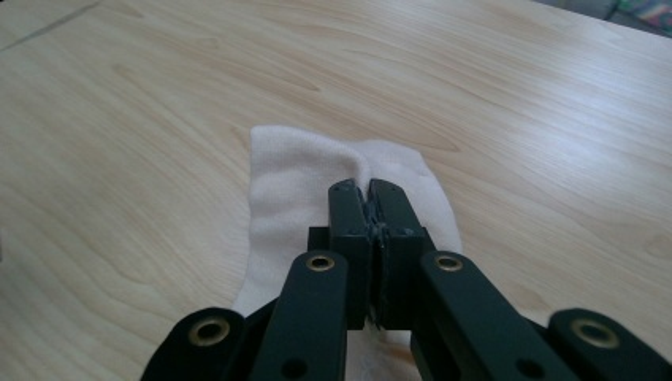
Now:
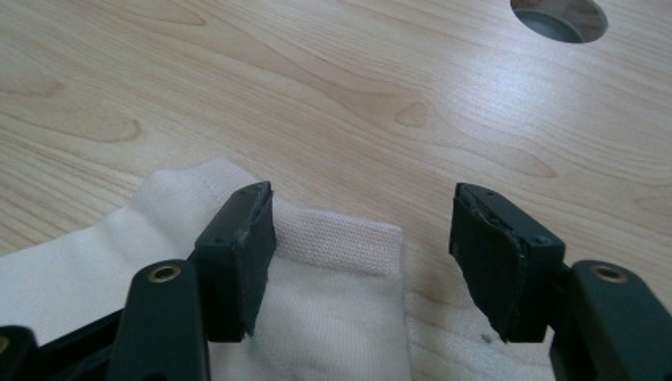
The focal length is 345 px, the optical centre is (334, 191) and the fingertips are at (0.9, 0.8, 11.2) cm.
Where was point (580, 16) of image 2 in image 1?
out of view
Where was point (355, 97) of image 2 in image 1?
[604, 227]
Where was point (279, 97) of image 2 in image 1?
[539, 222]
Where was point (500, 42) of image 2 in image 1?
out of view
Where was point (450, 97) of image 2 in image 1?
out of view
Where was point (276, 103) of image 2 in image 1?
[536, 227]
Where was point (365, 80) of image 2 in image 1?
[606, 210]
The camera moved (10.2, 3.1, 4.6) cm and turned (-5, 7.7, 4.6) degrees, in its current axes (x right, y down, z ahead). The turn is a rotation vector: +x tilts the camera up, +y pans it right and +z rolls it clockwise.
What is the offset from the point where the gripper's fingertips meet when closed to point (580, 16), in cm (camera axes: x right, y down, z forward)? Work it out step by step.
In image 1: out of view, so can't triangulate
Estimated depth ≈ 17.5 cm
Right of the camera ≈ 12.6 cm
Down from the camera ≈ -9.0 cm
From the fingertips = (right, down, depth) - fingertips = (12.6, -9.0, 17.5) - (0.9, 0.8, 11.2) = (11.7, -9.8, 6.3) cm
Would the fingertips close on that exact spot? no
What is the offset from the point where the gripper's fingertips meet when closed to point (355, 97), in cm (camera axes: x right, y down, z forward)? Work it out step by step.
In image 1: (604, 227)
Lens distortion: small
With the camera's turn undone = (604, 227) rotated by (5, -7.7, -4.6) degrees = (536, 177)
Parallax in x = 536 - 355 = 181 px
Pixels from centre = 536 - 334 = 202 px
Depth = (focal length * move right - pixels from centre * move ahead) / parallax = (345 * 10.2 - 202 * 4.6) / 181 = (3519 - 929.2) / 181 = 2589.8 / 181 = 14.3 cm
Right of the camera = (x - centre x) * depth / focal length = (355 - 334) * 14.3 / 345 = 0.9 cm
Down from the camera = (y - centre y) * depth / focal length = (97 - 191) * 14.3 / 345 = -3.9 cm
From the fingertips = (right, down, depth) - fingertips = (0.9, -3.9, 14.3) - (0.9, 0.8, 11.2) = (0.0, -4.7, 3.1) cm
Would the fingertips close on that exact spot? no
